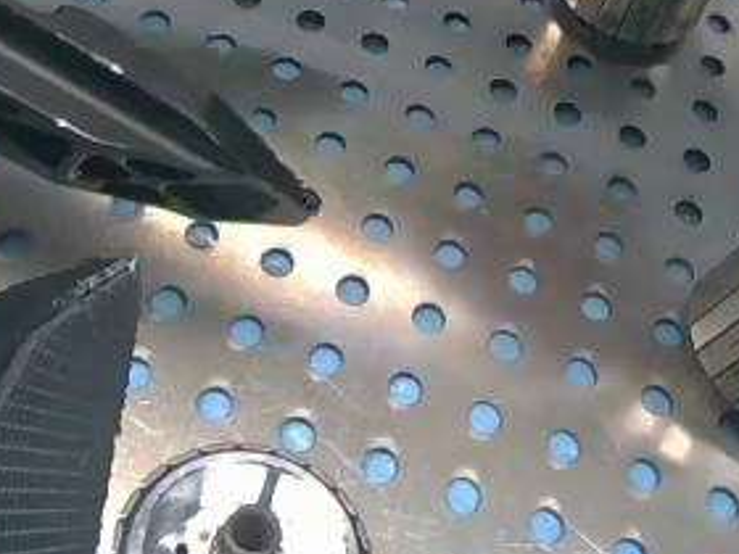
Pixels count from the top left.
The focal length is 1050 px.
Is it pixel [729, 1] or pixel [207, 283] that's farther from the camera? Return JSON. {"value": "pixel [729, 1]"}
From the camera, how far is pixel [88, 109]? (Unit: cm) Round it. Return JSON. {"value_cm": 16}
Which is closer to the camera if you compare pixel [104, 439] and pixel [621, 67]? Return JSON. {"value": "pixel [104, 439]"}
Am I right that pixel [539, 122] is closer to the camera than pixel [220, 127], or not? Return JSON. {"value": false}
